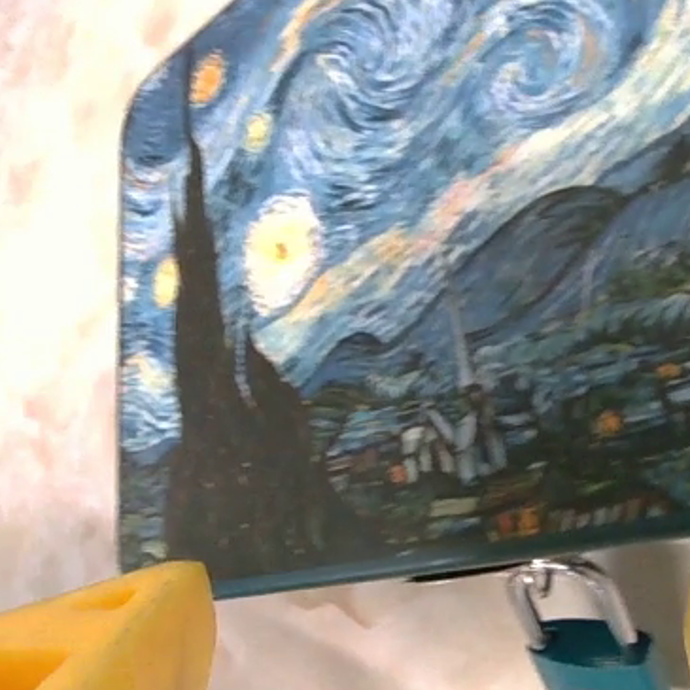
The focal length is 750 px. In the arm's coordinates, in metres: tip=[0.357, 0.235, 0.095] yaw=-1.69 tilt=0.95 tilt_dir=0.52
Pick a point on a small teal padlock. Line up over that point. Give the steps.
Small teal padlock: pixel (600, 670)
Where the gripper would land: (492, 593)
Error right in the picture ≈ -0.012 m, ignoring height (the point only appears right of the landing spot because of the viewpoint)
Error up in the picture ≈ -0.018 m
Picture right, in the arm's axes = (cos(yaw), sin(yaw)) = (cos(-1.69), sin(-1.69)) = (-0.119, -0.993)
Picture up, in the arm's axes = (-sin(yaw), cos(yaw)) = (0.993, -0.119)
Move = error right × picture right + error up × picture up = -0.012 × (-0.119, -0.993) + (-0.018) × (0.993, -0.119) = (-0.016, 0.014) m
New position = tip + move = (0.357, 0.235) + (-0.016, 0.014) = (0.341, 0.249) m
Distance to move = √((-0.016)² + 0.014²) = 0.021 m
Lined up already (within 0.02 m)? 0.021 ≥ 0.02, so no
